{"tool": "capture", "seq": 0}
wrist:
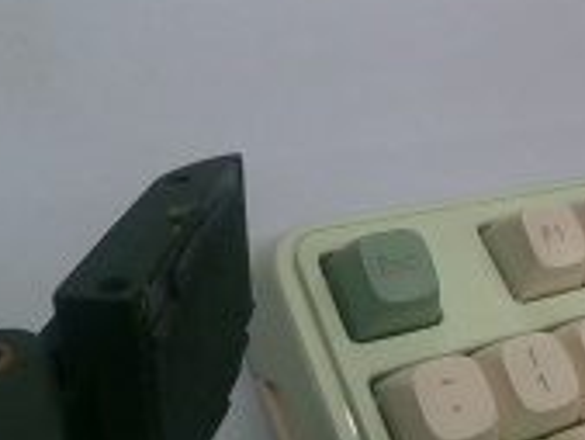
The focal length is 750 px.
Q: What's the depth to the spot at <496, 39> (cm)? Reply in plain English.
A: 27cm, roughly.
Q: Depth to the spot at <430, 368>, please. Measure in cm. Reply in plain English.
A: The depth is 13cm.
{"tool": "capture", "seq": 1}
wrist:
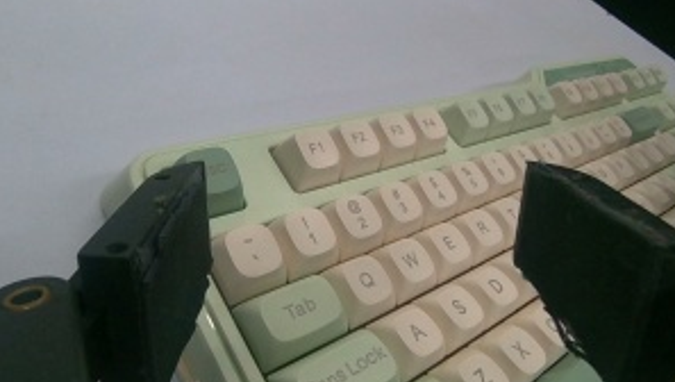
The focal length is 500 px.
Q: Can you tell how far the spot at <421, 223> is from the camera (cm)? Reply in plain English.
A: Close to 17cm.
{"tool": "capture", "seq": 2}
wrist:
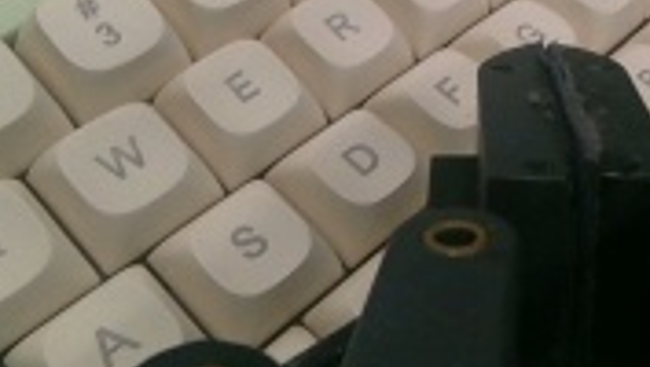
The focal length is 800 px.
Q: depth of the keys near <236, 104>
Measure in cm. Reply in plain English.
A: About 11cm.
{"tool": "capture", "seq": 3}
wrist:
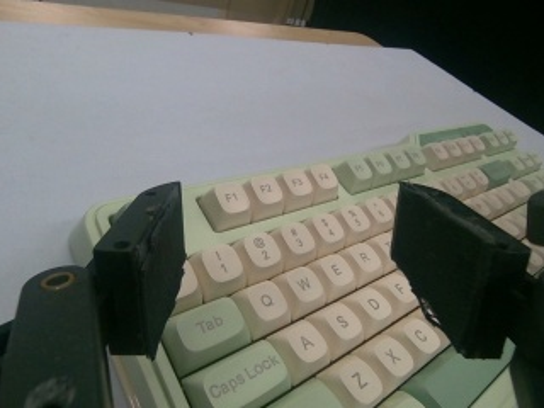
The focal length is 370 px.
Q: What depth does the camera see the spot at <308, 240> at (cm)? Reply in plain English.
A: Estimated at 16cm.
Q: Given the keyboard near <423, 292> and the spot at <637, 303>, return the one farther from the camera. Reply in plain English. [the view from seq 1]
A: My answer is the keyboard near <423, 292>.
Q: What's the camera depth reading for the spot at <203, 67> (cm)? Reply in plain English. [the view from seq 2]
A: Somewhere near 11cm.
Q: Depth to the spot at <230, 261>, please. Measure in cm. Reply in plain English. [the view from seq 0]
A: About 9cm.
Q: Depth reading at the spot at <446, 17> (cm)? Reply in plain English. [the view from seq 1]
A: It's about 38cm away.
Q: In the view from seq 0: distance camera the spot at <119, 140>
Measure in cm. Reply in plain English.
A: Close to 20cm.
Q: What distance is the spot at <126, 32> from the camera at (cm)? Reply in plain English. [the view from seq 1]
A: About 23cm.
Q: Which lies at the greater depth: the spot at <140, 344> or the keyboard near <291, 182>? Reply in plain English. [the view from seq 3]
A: The keyboard near <291, 182>.
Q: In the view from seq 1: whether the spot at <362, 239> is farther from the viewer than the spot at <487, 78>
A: no
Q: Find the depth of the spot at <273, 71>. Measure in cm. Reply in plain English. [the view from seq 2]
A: Roughly 12cm.
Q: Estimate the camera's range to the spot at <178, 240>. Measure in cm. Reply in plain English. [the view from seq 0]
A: Close to 8cm.
